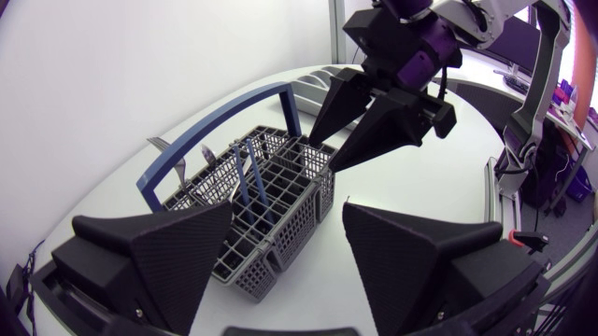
Prompt: the basket near (299, 233) or the point at (246, 279) nearer to camera
Response: The point at (246, 279).

Prompt: Identify the one closer to the camera: the point at (138, 93) or the point at (201, 51).
Response: The point at (138, 93).

Prompt: how far is it the point at (381, 91) to the basket near (299, 233)
Use cm.
Response: 19.8 cm.

